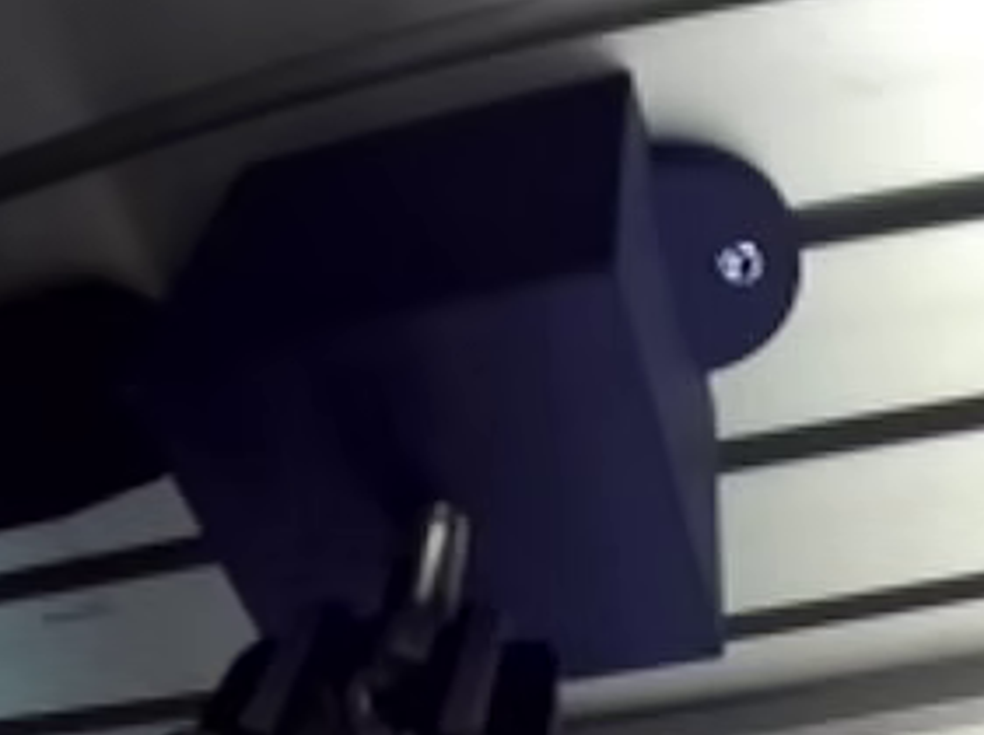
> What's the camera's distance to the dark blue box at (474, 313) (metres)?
0.178
